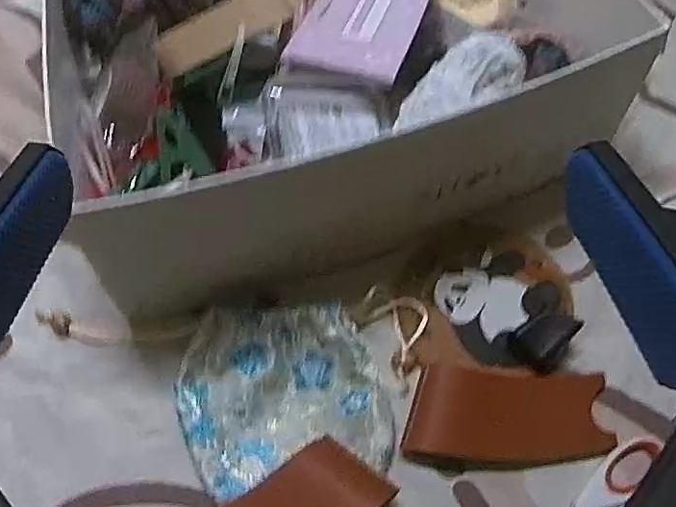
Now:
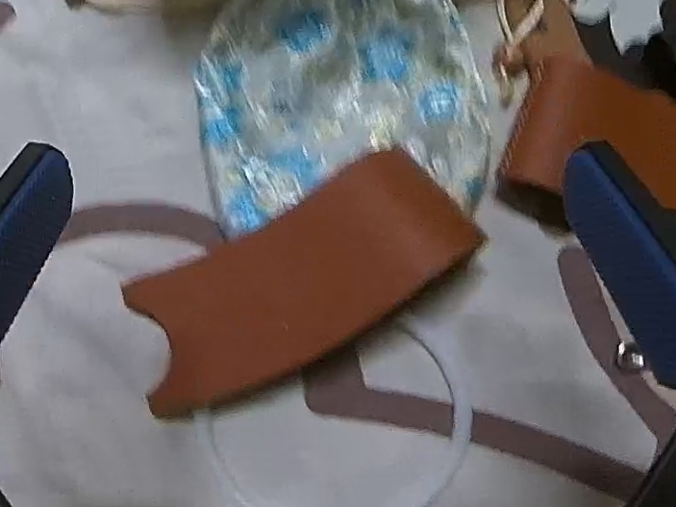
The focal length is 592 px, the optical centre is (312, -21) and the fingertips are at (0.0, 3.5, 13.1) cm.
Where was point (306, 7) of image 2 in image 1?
[250, 342]
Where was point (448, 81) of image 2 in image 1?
[360, 387]
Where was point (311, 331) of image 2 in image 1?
out of view
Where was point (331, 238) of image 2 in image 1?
[291, 497]
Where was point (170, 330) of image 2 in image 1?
out of view
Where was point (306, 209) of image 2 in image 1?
[270, 480]
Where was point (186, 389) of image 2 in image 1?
out of view
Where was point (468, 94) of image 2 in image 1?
[375, 395]
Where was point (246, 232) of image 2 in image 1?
[229, 499]
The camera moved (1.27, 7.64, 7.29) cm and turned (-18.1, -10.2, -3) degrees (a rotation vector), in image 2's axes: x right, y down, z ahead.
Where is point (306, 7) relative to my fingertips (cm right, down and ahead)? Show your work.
Match in image 1: (250, 342)
Lens distortion: too large to triangulate
Depth ~ 20.9 cm
Right of the camera = (x - centre x) * depth / focal length = (306 - 312) * 20.9 / 592 = -0.2 cm
Down from the camera = (y - centre y) * depth / focal length = (7 - (-21)) * 20.9 / 592 = 1.0 cm
From the fingertips = (right, down, depth) - fingertips = (-0.2, 1.0, 20.9) - (0.0, 3.5, 13.1) = (-0.2, -2.5, 7.8) cm
Between the fingers? no
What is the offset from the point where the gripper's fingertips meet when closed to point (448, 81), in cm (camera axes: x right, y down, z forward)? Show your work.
Match in image 1: (360, 387)
Lens distortion: too large to triangulate
Depth ~ 18.9 cm
Right of the camera ~ 4.5 cm
Down from the camera ~ 3.3 cm
From the fingertips = (right, down, depth) - fingertips = (4.5, 3.3, 18.9) - (0.0, 3.5, 13.1) = (4.5, -0.2, 5.8) cm
Between the fingers? no
